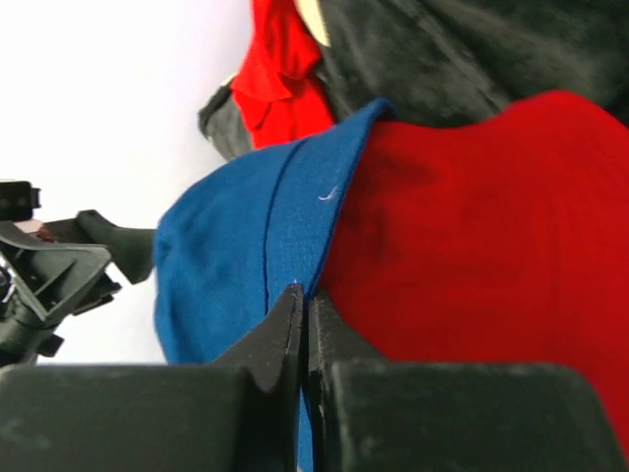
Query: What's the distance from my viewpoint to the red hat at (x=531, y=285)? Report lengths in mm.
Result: 173 mm
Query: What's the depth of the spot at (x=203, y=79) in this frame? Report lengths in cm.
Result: 75.4 cm
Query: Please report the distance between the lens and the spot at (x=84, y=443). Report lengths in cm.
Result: 3.1 cm
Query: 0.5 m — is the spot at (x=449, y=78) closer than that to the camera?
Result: Yes
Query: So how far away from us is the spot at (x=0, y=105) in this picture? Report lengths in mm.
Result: 703 mm
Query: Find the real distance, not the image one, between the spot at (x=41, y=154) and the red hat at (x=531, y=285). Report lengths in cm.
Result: 81.3 cm
